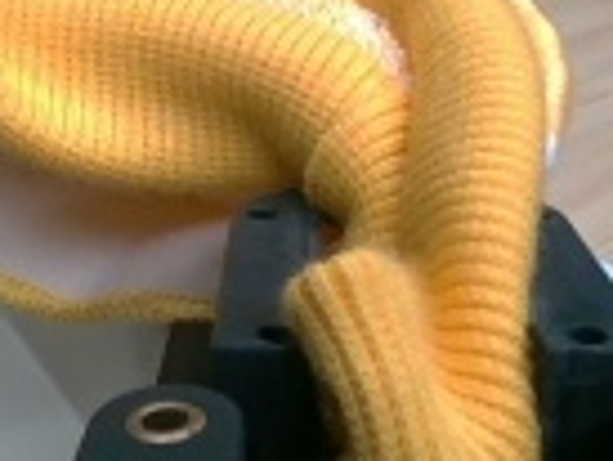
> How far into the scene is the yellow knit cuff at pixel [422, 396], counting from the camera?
Maybe 76 mm.
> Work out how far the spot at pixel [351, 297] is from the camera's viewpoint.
It's about 81 mm away.
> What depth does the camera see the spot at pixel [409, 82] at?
Roughly 99 mm.
